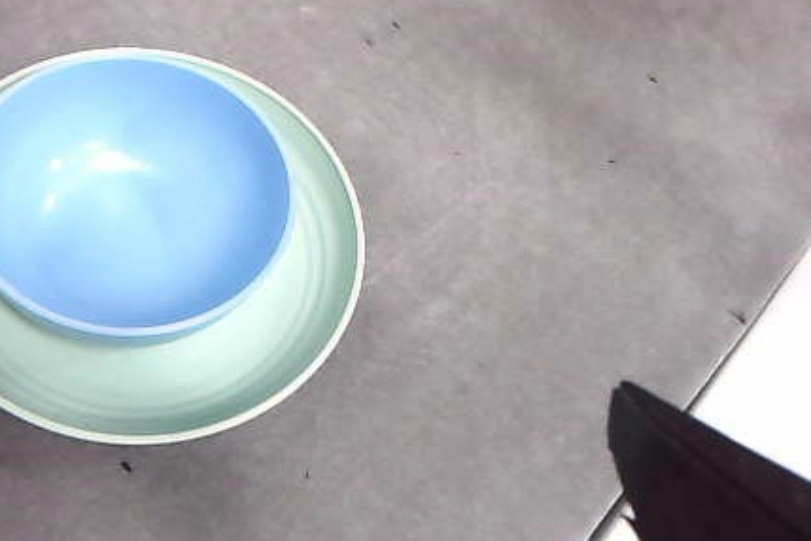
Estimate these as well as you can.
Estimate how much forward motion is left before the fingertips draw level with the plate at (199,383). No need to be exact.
0.20 metres.
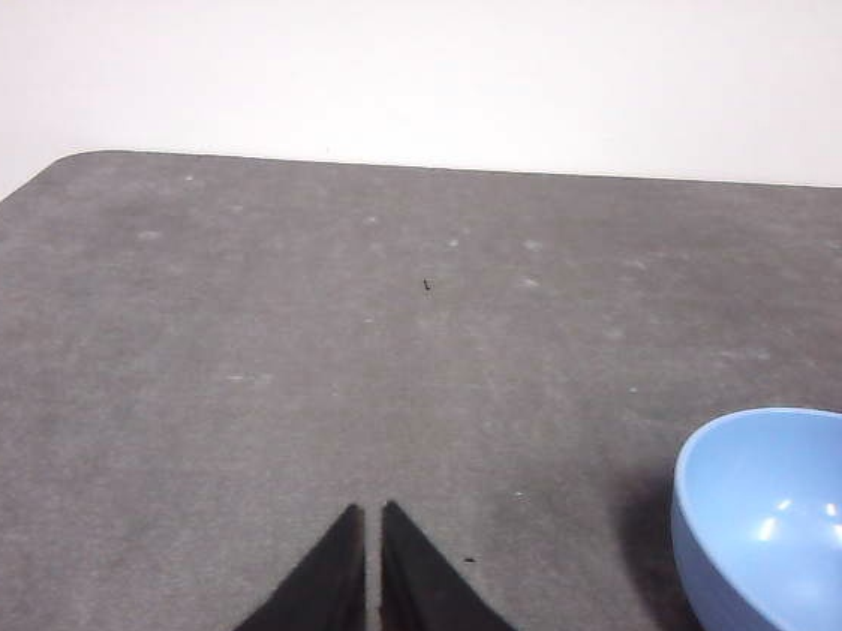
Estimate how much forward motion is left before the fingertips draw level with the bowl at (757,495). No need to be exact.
0.14 metres.
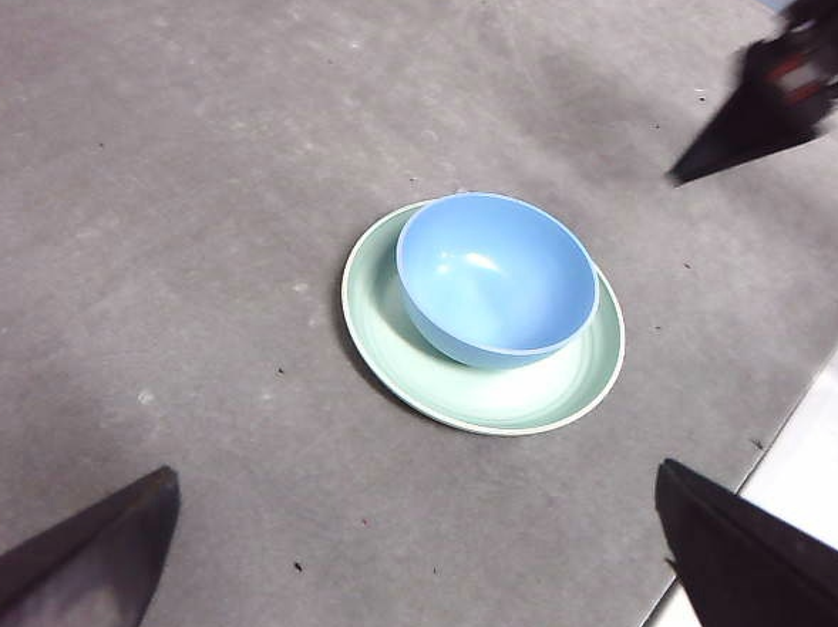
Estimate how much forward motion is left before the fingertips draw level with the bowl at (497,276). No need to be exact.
0.36 metres.
